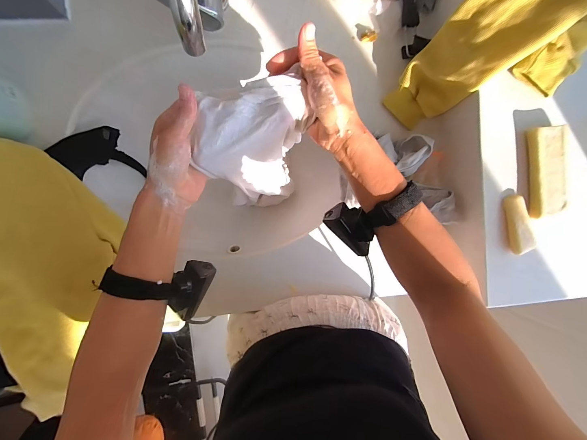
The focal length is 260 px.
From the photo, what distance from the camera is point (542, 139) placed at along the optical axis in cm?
35.9

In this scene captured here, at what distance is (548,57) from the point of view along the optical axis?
1.121 ft

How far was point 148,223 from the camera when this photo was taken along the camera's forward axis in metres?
0.263

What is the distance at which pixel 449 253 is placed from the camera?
27.8 cm

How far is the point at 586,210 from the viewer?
405 millimetres

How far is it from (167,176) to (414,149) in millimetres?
377

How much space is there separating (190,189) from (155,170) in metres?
0.041

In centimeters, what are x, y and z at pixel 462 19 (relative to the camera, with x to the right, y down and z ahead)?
(23.7, -28.2, 36.2)

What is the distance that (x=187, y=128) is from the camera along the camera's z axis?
26.5 cm

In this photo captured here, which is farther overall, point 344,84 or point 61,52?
point 61,52

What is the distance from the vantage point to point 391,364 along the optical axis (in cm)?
34.0

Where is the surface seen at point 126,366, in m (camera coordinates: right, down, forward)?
(-0.161, 0.142, 0.250)

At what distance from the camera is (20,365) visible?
31.8cm

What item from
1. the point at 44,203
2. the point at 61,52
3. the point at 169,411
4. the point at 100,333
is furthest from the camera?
the point at 169,411

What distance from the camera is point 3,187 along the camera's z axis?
0.313m

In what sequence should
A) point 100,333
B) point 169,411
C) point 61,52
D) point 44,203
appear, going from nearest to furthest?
point 100,333, point 44,203, point 61,52, point 169,411

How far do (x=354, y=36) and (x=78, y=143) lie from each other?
49.8cm

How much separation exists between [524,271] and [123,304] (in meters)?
0.528

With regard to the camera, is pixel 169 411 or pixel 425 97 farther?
pixel 169 411

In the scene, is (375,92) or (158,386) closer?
(375,92)

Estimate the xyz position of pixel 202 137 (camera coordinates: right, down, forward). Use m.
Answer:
(-0.098, -0.090, 0.280)

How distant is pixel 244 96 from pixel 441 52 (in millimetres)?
322

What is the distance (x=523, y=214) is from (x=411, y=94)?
249 millimetres
